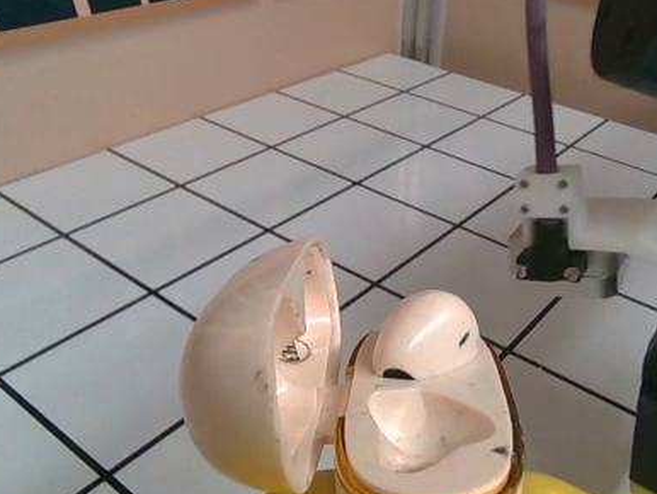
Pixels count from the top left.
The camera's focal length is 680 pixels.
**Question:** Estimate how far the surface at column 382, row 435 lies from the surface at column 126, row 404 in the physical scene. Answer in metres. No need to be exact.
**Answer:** 0.31 metres

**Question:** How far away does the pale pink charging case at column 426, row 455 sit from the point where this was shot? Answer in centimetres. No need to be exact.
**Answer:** 8 centimetres

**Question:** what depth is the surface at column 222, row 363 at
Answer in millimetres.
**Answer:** 78 millimetres

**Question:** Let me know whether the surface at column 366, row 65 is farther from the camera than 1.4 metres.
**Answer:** No

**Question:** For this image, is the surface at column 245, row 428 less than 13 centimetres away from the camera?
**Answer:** Yes

